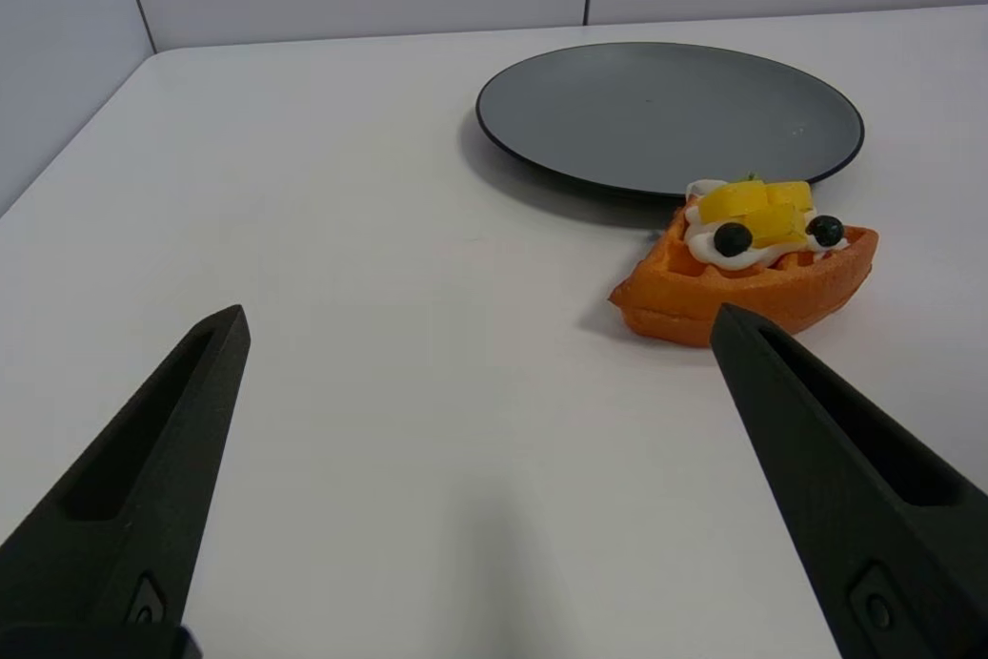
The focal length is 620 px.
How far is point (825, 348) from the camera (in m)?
0.263
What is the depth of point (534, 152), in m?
0.381
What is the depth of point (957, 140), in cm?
39.1
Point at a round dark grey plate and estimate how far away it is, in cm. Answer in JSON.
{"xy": [642, 117], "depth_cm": 42.6}
